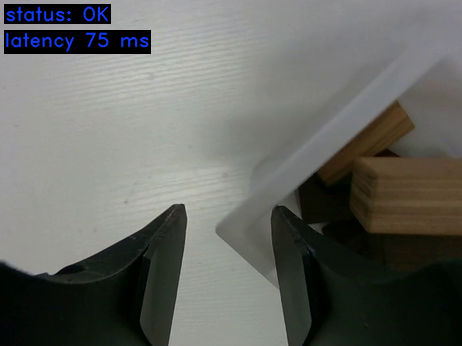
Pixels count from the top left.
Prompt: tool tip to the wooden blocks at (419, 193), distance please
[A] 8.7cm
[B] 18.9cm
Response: A

